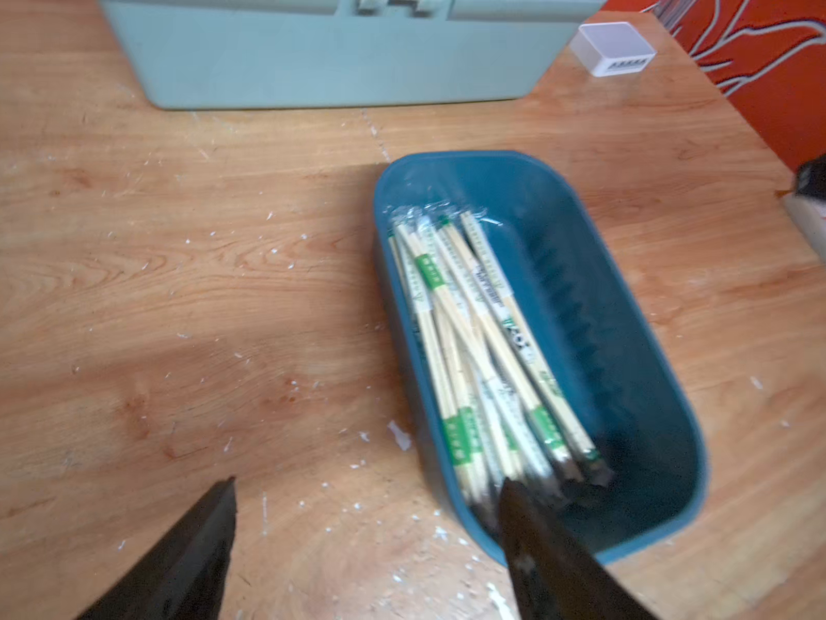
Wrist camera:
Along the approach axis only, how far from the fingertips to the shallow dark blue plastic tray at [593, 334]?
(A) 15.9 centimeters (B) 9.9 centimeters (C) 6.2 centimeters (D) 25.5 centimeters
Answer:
A
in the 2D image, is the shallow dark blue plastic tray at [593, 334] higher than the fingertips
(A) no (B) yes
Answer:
B
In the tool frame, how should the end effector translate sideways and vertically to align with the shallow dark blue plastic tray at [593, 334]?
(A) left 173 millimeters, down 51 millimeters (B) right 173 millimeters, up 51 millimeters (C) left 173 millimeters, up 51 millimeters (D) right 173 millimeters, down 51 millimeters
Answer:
D
